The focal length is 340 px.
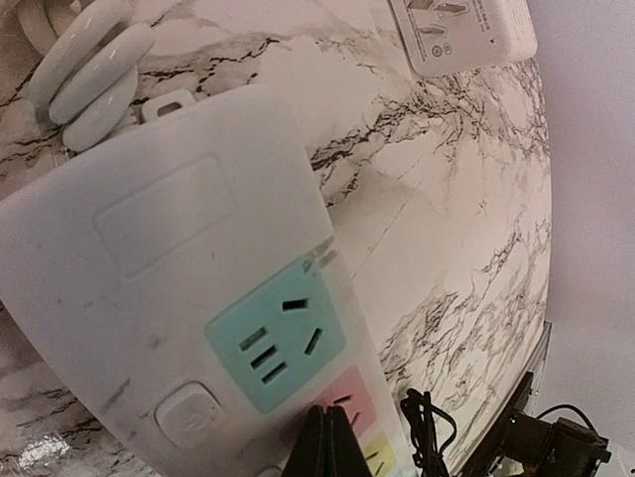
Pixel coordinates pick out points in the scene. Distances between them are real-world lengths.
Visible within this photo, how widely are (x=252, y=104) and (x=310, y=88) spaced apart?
54 millimetres

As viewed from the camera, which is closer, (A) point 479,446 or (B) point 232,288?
(B) point 232,288

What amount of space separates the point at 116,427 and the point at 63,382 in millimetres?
16

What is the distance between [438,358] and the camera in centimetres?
20.2

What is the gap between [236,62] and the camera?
9.6cm

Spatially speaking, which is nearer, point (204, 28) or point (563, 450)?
point (204, 28)

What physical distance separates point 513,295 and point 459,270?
0.139 metres

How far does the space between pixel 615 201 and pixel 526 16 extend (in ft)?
1.209

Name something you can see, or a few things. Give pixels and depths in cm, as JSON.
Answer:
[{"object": "yellow socket", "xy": [379, 460], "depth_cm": 12.2}]

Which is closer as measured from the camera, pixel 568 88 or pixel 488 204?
pixel 488 204

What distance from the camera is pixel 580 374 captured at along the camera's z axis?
451 millimetres

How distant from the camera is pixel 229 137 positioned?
0.068 metres

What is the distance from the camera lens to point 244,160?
2.79 inches

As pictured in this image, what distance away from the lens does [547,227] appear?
14.65 inches

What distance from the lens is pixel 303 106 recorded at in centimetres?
11.5

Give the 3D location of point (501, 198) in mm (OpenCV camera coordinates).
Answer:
(145, -38, 245)

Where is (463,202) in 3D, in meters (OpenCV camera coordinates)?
(0.089, -0.027, 0.200)

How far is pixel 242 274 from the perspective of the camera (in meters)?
0.074
